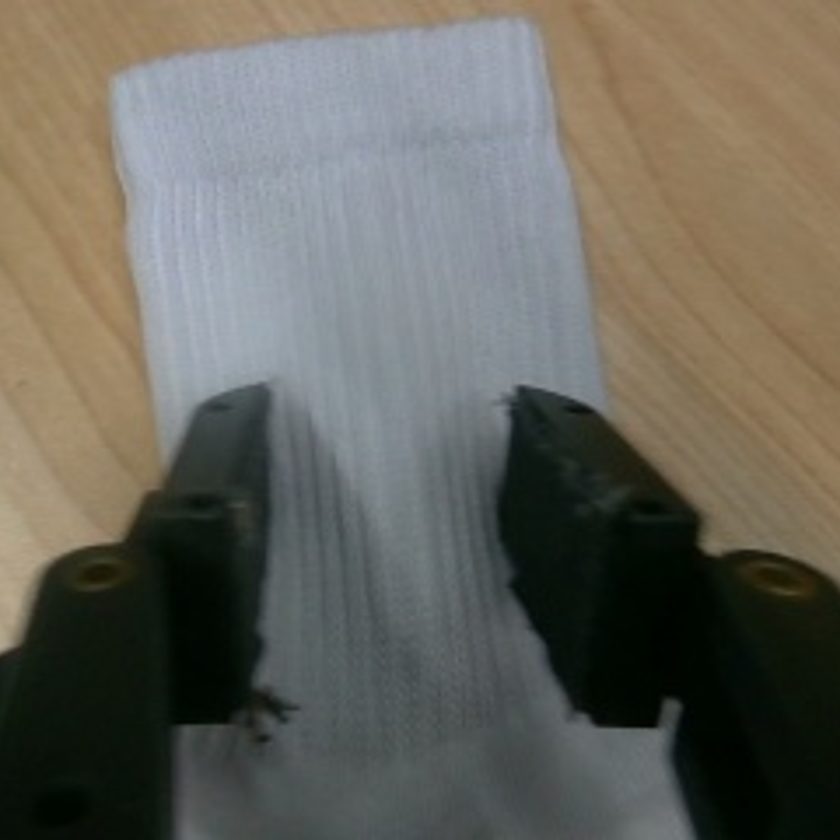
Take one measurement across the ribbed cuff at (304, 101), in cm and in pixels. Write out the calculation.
Physical span ≈ 7.3 cm
Edges: (117, 129), (543, 67)
Span in the image = sqrt((543 - 117)^2 + (129 - 67)^2) = 430 px
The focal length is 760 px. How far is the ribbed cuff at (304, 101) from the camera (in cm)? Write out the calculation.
Distance = focal length * physical span / span in the image = 760 * 7.3 / 430 = 12.9 cm
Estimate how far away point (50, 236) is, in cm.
12.3
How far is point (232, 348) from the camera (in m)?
0.118
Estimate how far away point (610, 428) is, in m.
0.084
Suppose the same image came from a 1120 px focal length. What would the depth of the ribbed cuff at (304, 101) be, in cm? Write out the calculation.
Distance = focal length * physical span / span in the image = 1120 * 7.3 / 430 = 19.0 cm
